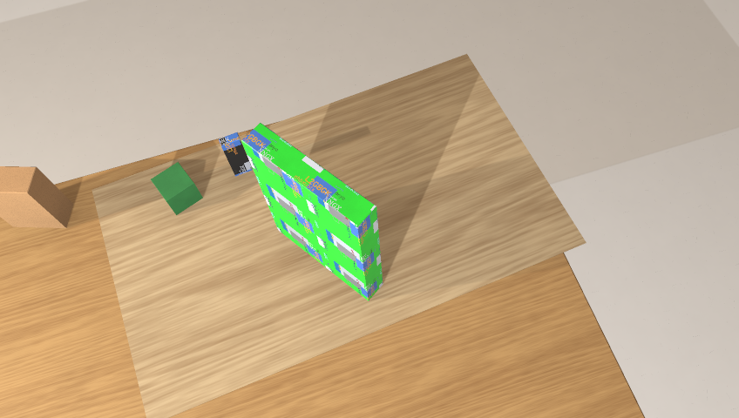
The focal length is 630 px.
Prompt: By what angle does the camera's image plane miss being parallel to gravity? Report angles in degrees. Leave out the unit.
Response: 63

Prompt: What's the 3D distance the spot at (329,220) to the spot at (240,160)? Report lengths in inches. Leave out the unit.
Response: 10.0

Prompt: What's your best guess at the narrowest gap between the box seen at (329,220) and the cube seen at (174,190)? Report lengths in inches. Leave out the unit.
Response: 4.6

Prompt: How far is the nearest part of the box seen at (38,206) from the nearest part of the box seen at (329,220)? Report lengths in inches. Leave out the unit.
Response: 11.1

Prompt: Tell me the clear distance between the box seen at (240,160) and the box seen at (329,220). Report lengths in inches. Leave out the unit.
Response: 3.6

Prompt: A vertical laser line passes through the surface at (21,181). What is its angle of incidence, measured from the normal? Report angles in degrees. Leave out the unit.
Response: 0

